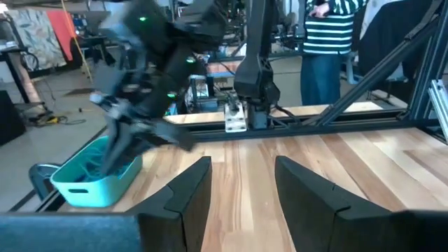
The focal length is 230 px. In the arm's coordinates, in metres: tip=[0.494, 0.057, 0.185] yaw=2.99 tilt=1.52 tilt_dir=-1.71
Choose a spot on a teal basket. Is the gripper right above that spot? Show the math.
Teal basket: at (89, 190)
Going straight down, the gripper lands: below the picture
Offset right in the picture ≈ -0.232 m
Offset up in the picture ≈ 0.182 m
Picture right, in the arm's axes = (cos(yaw), sin(yaw)) = (cos(2.99), sin(2.99)) = (-0.989, 0.151)
Picture up, in the arm's axes = (-sin(yaw), cos(yaw)) = (-0.151, -0.989)
Move = offset right × picture right + offset up × picture up = -0.232 × (-0.989, 0.151) + 0.182 × (-0.151, -0.989) = (0.202, -0.215) m
Target = tip + move = (0.494, 0.057) + (0.202, -0.215) = (0.696, -0.158) m
Distance to move = √(0.202² + (-0.215)²) = 0.295 m
Lined up (within 0.02 m)? 0.295 ≥ 0.02, so no
